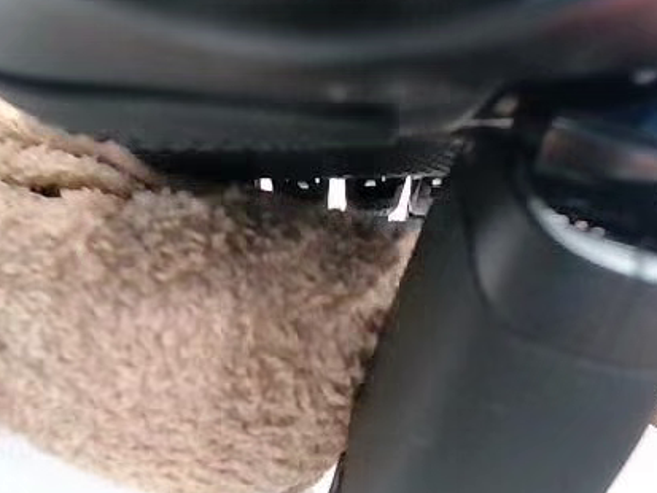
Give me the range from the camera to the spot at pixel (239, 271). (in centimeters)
8.7 cm
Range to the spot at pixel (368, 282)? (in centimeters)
8.5 cm
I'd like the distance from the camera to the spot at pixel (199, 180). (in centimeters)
9.0 cm
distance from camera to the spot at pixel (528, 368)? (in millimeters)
64 mm
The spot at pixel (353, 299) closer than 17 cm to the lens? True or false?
true
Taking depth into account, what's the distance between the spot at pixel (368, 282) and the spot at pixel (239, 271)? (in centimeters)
2.3 cm
